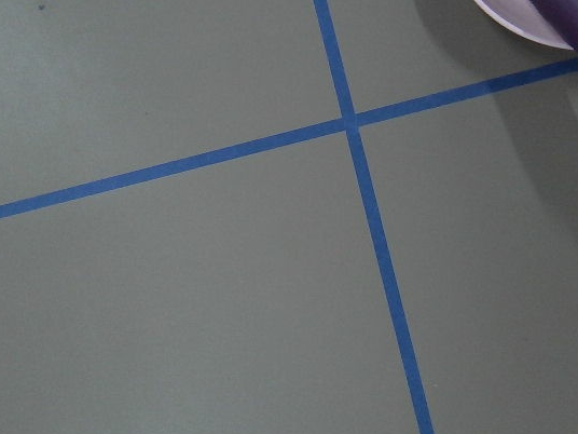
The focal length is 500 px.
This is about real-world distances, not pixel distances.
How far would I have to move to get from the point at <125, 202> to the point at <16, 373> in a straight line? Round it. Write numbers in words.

sixteen centimetres

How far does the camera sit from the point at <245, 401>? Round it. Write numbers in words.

thirty-eight centimetres

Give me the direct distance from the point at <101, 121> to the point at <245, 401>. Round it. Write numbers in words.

twenty-four centimetres

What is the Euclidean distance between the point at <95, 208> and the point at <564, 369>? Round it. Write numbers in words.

thirty-seven centimetres

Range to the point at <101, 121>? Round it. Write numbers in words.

thirty-nine centimetres

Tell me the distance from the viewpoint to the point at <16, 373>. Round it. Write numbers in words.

forty centimetres

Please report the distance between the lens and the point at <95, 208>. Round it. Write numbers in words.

thirty-nine centimetres

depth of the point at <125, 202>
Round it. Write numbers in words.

thirty-nine centimetres

